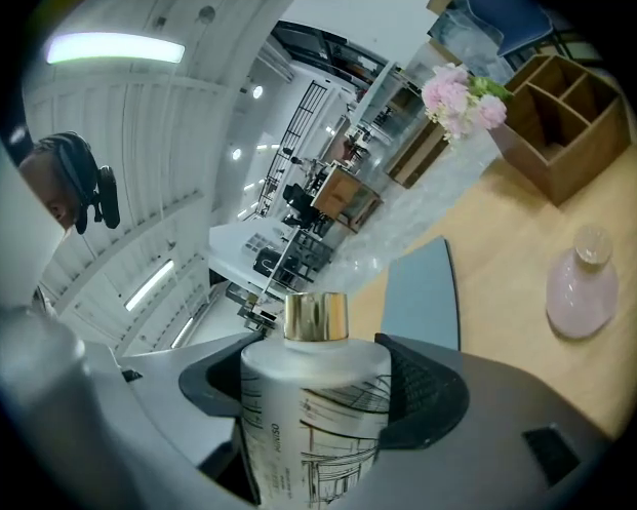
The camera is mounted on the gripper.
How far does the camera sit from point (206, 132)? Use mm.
~1735 mm

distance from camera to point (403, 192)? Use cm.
~144.9 cm

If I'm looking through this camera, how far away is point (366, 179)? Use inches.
~79.8 in

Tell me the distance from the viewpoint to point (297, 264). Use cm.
~305.5 cm

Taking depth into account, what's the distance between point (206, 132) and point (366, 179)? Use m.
~2.623 m

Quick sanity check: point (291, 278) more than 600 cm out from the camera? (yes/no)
No

